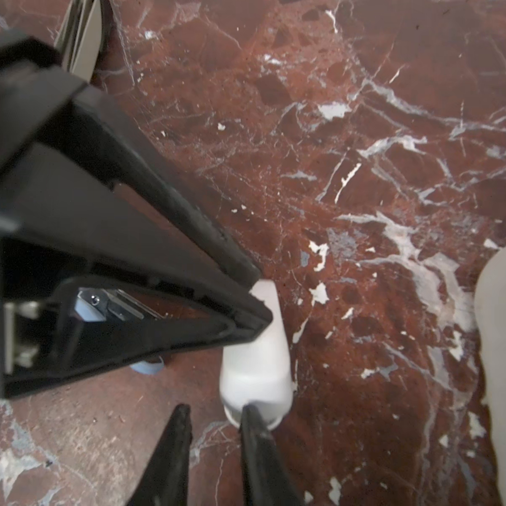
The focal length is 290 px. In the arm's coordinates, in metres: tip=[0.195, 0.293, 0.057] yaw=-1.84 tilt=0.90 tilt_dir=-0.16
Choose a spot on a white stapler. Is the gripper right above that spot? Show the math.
White stapler: at (255, 364)
Where the gripper would land: (222, 410)
Gap right in the image: about 0.016 m
Gap up in the image: about 0.016 m
Image right, in the arm's axes = (cos(yaw), sin(yaw)) = (cos(-1.84), sin(-1.84)) = (-0.266, -0.964)
Image up, in the arm's axes = (-sin(yaw), cos(yaw)) = (0.964, -0.266)
Move = gap right * image right + gap up * image up = 0.016 * (-0.266, -0.964) + 0.016 * (0.964, -0.266) = (0.011, -0.020) m
Target = tip + move = (0.195, 0.293) + (0.011, -0.020) = (0.206, 0.273) m
Distance to move = sqrt(0.011^2 + (-0.020)^2) = 0.023 m
Lined up (within 0.02 m)? 0.023 >= 0.02, so no
